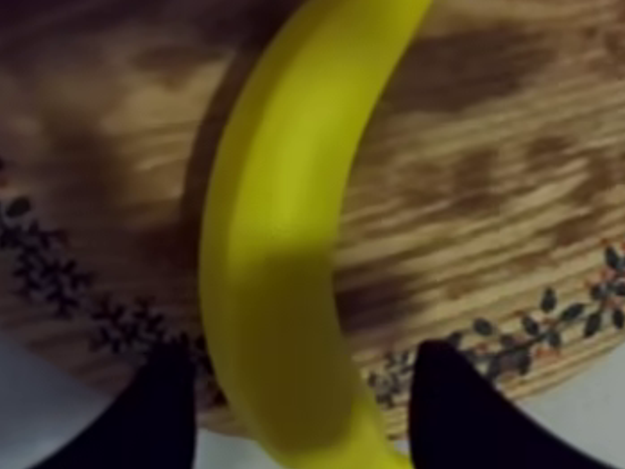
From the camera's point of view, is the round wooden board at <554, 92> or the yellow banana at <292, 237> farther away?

round wooden board

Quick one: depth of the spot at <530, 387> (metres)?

0.223

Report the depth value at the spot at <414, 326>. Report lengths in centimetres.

21.5

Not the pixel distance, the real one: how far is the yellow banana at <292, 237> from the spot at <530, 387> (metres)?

0.111

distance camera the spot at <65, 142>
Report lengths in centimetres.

18.3

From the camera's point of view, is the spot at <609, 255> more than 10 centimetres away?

yes

